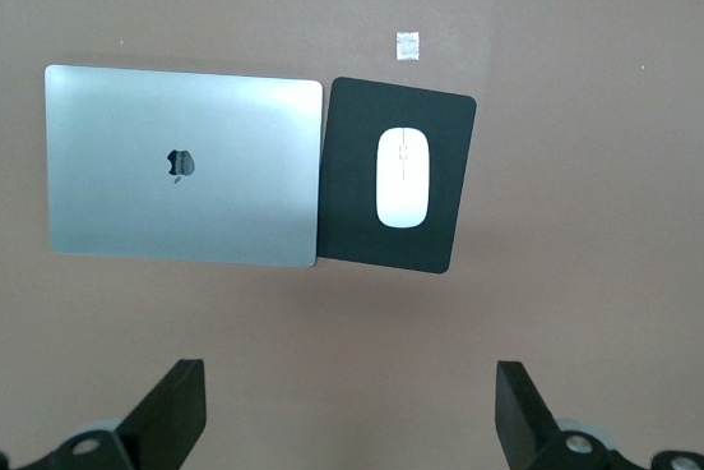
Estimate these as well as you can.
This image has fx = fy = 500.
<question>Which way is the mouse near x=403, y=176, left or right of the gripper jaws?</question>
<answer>That's right.</answer>
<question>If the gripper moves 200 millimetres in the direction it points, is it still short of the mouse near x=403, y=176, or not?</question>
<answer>Yes</answer>
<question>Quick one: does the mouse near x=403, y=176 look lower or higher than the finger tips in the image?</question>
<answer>The mouse near x=403, y=176 is higher in the image.</answer>
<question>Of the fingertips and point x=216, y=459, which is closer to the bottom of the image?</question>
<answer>Point x=216, y=459 is nearer the bottom of the image than the fingertips.</answer>
